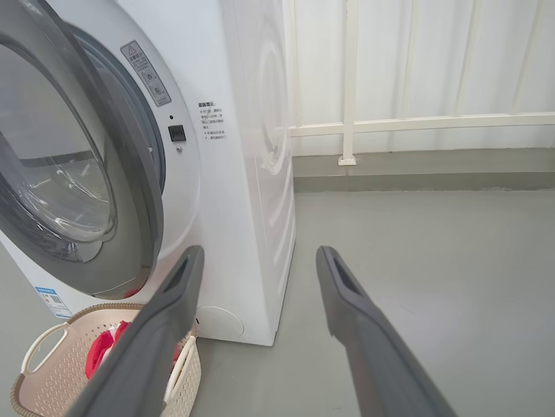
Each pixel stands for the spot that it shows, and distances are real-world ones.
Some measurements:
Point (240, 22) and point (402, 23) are 103 cm apart.
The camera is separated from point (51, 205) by 49 cm.
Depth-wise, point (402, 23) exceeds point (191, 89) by 78 cm.
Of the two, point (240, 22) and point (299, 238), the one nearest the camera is point (240, 22).
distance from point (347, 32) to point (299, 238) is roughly 79 cm
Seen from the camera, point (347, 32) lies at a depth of 113 cm.
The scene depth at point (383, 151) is 143 cm.
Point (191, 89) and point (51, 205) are 37 cm apart.
